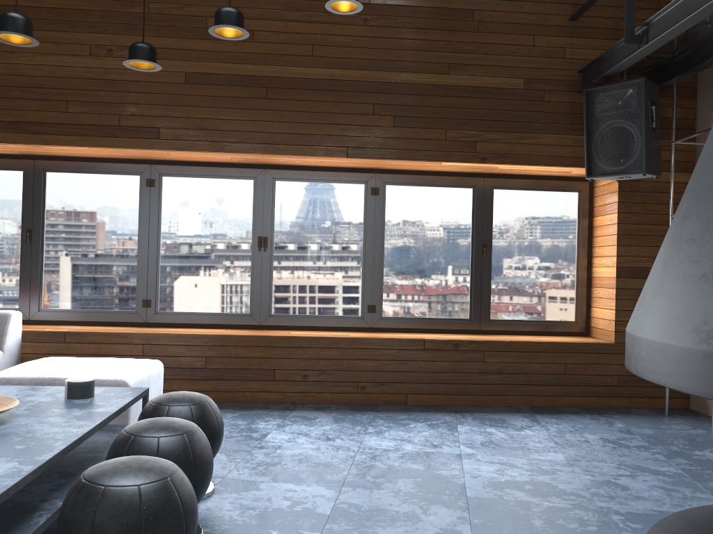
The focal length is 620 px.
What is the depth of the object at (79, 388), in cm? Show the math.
Edge pixels: (64, 388), (94, 388)
Actual size ≈ 13.9 cm
Apparent size = 94 - 64 = 30 px
Depth = focal length · actual size / apparent size = 620 · 13.9 / 30 = 287.3 cm
